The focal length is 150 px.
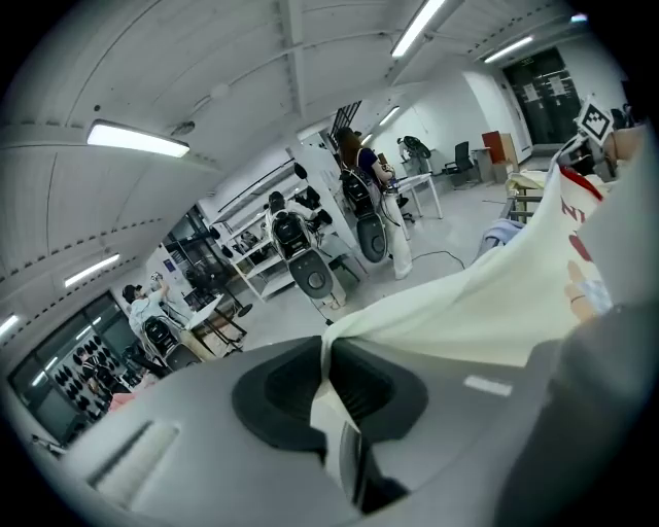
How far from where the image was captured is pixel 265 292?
3017 millimetres

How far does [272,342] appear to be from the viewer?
5.938 feet

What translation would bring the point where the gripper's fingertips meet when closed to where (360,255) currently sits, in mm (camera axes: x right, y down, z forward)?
(607, -129, 2476)

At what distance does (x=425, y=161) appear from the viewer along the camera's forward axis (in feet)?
10.398

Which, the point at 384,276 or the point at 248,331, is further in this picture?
the point at 248,331

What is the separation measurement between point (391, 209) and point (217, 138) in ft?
9.182

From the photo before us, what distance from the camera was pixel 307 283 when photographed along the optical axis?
1411 mm

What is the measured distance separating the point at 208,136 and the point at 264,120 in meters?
1.006

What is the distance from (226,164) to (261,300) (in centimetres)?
284.6

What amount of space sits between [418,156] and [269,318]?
192.39 inches

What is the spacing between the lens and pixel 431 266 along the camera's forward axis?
4.820 ft

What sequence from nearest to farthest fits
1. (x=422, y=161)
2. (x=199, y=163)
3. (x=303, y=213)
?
(x=303, y=213) < (x=199, y=163) < (x=422, y=161)

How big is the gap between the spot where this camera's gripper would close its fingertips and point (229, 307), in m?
4.359

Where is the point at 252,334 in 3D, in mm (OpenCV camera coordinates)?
(-1133, 1170, 2195)

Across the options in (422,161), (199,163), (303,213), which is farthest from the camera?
(422,161)

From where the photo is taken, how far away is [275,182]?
8.367ft

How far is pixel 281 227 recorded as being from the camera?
1.321 m

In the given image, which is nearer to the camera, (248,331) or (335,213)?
(248,331)

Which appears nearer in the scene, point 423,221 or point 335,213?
point 423,221

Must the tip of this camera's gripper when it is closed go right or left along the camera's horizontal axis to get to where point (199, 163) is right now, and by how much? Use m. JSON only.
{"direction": "left", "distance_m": 2.039}

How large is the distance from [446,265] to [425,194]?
2.486 meters

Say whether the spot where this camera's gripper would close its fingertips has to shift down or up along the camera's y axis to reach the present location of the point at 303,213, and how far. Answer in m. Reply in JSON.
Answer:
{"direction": "up", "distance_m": 0.521}

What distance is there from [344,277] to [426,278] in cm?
114.4

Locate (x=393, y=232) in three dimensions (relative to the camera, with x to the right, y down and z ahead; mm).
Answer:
(742, -302, 1569)

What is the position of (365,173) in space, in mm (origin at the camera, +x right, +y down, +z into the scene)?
(417, -897, 1454)

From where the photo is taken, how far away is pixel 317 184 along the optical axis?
2729mm

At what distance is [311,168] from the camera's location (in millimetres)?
2633
